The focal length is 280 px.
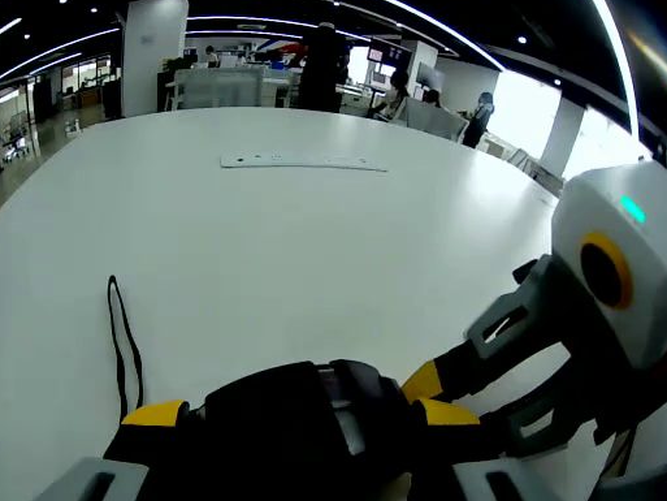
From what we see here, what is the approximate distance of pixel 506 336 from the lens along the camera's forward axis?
0.109 m

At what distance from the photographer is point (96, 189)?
0.905ft

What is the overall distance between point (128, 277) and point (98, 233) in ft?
0.306

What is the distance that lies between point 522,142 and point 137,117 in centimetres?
615.5

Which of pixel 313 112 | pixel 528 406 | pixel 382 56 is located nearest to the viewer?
pixel 528 406

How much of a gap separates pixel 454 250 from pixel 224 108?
0.858 metres

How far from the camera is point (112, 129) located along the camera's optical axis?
54.8 cm

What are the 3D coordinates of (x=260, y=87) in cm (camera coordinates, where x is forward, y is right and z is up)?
(138.1, -40.4, 97.5)

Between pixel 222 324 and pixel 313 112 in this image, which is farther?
pixel 313 112

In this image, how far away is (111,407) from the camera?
0.325ft

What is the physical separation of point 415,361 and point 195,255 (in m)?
0.197

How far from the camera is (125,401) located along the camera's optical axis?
105 millimetres

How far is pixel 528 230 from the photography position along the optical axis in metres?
0.500

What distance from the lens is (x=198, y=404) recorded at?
122mm

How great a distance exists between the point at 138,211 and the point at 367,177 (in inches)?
13.55

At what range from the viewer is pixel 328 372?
7.7 centimetres

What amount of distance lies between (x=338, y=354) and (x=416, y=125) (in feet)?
5.024

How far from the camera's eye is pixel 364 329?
0.193 metres

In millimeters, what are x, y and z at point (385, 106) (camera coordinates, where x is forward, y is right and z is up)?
(3001, 655, 1778)

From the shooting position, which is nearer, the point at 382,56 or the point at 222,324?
the point at 222,324

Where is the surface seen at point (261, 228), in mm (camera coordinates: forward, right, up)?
(266, -71, 23)

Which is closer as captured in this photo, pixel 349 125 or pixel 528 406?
pixel 528 406

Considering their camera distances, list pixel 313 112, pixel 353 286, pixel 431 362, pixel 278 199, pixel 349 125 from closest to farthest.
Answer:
pixel 431 362, pixel 353 286, pixel 278 199, pixel 349 125, pixel 313 112
